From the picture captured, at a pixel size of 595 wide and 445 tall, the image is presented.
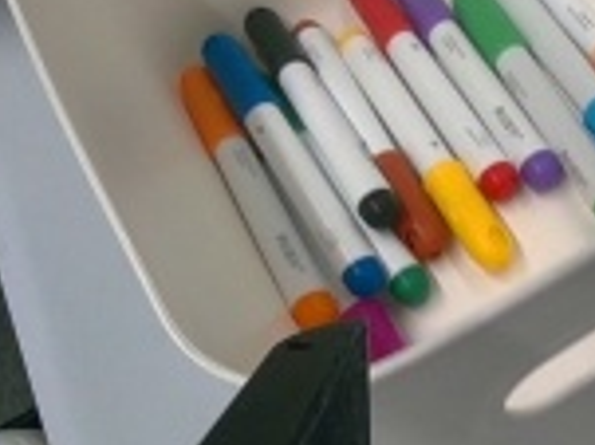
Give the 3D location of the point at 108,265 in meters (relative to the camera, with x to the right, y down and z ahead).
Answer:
(-0.074, 0.019, 0.378)

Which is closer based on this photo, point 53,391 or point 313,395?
point 313,395

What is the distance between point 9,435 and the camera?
0.48 m

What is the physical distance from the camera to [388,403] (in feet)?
0.51

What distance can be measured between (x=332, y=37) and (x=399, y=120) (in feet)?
0.23

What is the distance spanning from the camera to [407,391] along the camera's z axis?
15.4cm

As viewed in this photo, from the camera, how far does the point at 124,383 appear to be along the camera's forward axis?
346 millimetres

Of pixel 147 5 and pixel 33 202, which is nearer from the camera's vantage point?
pixel 147 5

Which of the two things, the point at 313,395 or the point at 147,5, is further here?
the point at 147,5

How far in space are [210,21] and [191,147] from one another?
0.271 feet

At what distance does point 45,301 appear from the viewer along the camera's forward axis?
0.38 meters

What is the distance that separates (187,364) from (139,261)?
17.4 centimetres

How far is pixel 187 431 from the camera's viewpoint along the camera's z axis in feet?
1.06

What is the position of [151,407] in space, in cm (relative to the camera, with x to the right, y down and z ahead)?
(-5.3, 7.0, 33.6)

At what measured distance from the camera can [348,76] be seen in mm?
357

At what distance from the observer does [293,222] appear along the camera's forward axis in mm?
328

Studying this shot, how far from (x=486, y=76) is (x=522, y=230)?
0.06m
